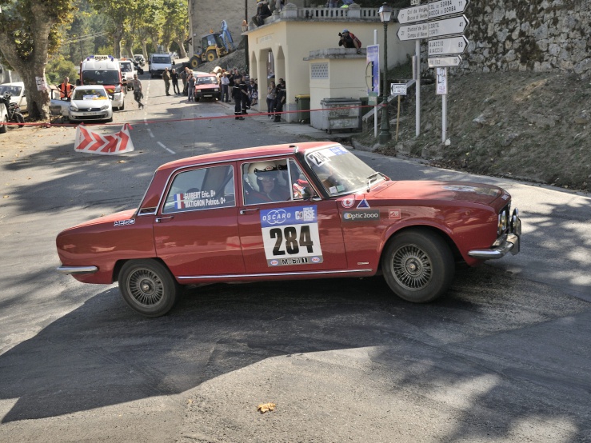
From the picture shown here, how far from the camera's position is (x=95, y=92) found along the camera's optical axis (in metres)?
30.4

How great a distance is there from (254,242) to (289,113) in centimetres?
2322

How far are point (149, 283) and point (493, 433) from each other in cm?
427

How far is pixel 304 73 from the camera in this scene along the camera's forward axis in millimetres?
29544

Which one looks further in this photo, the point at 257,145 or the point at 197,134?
the point at 197,134

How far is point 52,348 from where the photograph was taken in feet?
22.3

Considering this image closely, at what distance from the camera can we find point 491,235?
20.8 feet

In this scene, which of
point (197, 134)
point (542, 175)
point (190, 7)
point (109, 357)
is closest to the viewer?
point (109, 357)

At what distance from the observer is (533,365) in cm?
523

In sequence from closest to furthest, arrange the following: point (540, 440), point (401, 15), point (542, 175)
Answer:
point (540, 440), point (542, 175), point (401, 15)

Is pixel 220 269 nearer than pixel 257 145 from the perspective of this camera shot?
Yes

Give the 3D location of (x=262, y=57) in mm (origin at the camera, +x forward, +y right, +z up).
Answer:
(35025, -1733, 8651)

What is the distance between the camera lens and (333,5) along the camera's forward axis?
101ft

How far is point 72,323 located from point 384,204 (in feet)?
12.4

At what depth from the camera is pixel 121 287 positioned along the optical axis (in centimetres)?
744

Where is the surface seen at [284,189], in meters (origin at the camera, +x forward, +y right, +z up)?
(6.90, -0.12, 0.34)

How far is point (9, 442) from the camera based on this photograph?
4993 mm

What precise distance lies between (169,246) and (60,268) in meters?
1.49

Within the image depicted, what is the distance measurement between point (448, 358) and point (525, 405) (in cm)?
89

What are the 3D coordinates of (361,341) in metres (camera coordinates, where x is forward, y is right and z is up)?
(5.99, 0.59, -1.08)

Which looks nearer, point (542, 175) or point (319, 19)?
point (542, 175)

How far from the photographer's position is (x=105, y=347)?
6.65 meters

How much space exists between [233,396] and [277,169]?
2.60 metres
